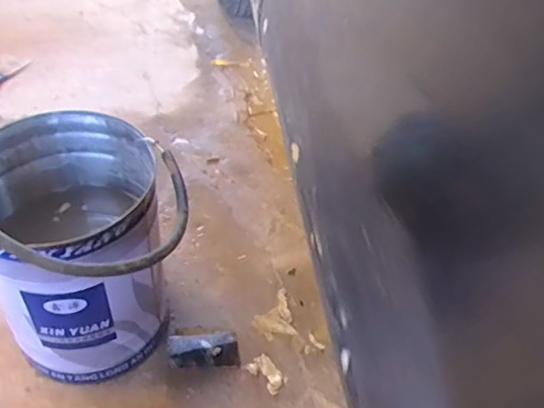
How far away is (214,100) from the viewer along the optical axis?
5.167 ft

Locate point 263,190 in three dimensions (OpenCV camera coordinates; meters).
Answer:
(-0.022, -0.032, 1.284)

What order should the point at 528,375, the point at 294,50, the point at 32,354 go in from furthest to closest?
the point at 32,354, the point at 528,375, the point at 294,50

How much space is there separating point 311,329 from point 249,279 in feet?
0.517

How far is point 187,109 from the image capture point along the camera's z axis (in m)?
1.516

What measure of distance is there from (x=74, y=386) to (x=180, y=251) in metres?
0.340

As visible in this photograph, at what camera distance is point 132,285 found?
76.0 centimetres

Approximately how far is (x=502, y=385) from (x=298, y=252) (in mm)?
494

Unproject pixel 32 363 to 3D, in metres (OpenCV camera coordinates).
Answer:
(-0.392, 0.261, 0.873)

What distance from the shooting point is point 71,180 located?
879 mm

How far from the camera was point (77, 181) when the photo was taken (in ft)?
2.897

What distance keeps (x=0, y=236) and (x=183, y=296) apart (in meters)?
0.455

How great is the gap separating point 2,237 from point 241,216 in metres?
0.662

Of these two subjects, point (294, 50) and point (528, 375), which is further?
point (528, 375)

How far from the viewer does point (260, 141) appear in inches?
57.06

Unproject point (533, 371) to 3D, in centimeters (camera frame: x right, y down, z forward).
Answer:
(33.1, 21.2, 70.9)

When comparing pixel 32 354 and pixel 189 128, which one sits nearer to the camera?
pixel 32 354

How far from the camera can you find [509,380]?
71.8 centimetres

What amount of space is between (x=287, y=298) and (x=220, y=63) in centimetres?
95.0

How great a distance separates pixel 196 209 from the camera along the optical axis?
120.7 centimetres

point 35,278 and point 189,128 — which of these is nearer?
point 35,278

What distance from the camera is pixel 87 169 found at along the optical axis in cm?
87.5

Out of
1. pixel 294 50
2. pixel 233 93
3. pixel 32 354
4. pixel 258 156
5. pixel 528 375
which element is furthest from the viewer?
pixel 233 93
